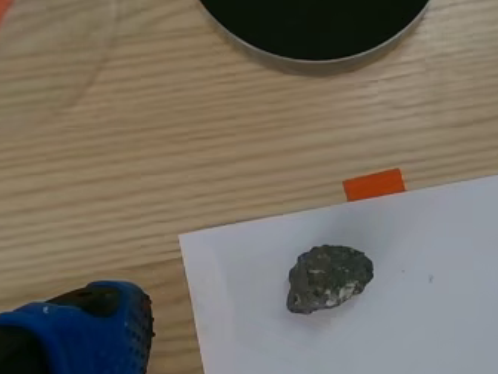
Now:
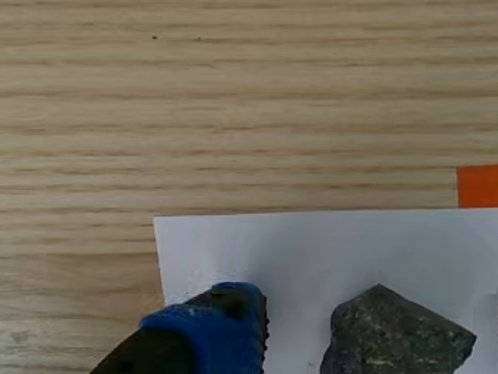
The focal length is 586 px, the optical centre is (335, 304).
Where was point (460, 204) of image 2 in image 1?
[348, 199]
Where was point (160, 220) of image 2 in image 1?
[183, 236]
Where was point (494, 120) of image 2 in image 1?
[356, 154]
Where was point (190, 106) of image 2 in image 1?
[194, 172]
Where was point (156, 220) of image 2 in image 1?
[180, 237]
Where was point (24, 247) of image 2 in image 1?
[101, 267]
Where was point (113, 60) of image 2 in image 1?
[151, 155]
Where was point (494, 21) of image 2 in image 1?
[343, 107]
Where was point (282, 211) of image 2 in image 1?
[250, 221]
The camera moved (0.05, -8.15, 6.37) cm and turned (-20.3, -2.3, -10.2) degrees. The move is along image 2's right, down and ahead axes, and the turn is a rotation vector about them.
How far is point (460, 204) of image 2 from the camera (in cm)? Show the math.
In image 1: (348, 199)
Lens distortion: small
Without the rotation = (348, 199) rotated by (20.3, 2.3, 10.2) degrees = (417, -33)
Shift in y = -33 - 204 = -237 px
Pixels from centre = -33 - 304 = -337 px
Depth = (focal length * move down - pixels from centre * move ahead) / shift = (586 * (-8.15) - (-337) * 6.37) / (-237) = (-4775.9 - (-2146.69)) / (-237) = -2629.21 / (-237) = 11.1 cm
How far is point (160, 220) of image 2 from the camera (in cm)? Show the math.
In image 1: (183, 236)
Lens distortion: small
Without the rotation = (183, 236) rotated by (20.3, 2.3, 10.2) degrees = (227, -19)
Shift in y = -19 - 220 = -239 px
Pixels from centre = -19 - 304 = -323 px
Depth = (focal length * move down - pixels from centre * move ahead) / shift = (586 * (-8.15) - (-323) * 6.37) / (-239) = (-4775.9 - (-2057.51)) / (-239) = -2718.39 / (-239) = 11.4 cm
